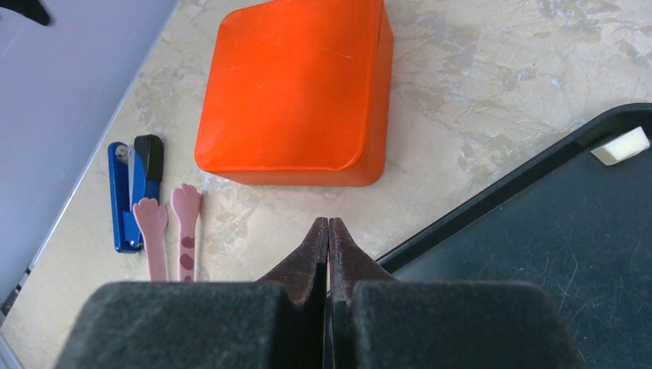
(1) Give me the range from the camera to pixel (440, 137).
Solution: The camera is 319 mm from pixel (440, 137).
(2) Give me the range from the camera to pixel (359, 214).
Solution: The camera is 332 mm from pixel (359, 214).
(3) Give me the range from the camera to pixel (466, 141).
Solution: The camera is 309 mm from pixel (466, 141).
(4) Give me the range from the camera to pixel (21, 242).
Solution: The camera is 537 mm from pixel (21, 242).
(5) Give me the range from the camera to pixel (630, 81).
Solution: The camera is 271 mm from pixel (630, 81).
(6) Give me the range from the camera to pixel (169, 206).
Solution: The camera is 425 mm from pixel (169, 206).
